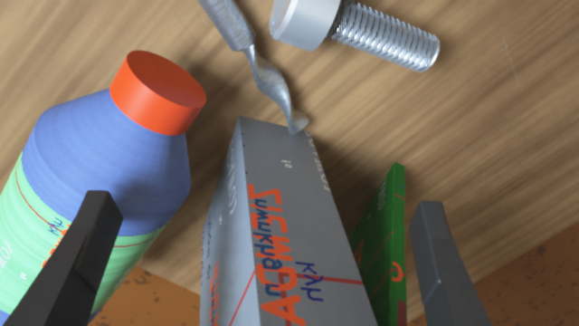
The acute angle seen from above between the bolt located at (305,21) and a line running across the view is 23 degrees.
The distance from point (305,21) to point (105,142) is 8cm.
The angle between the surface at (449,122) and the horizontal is 0 degrees.
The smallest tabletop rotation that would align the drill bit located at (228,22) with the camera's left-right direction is 61 degrees.
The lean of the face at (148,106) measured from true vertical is 79 degrees.
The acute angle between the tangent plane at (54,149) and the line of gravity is 33 degrees.
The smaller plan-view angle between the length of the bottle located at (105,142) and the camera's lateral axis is 52 degrees.
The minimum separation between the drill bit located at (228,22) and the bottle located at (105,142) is 2cm.
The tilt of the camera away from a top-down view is 38 degrees.
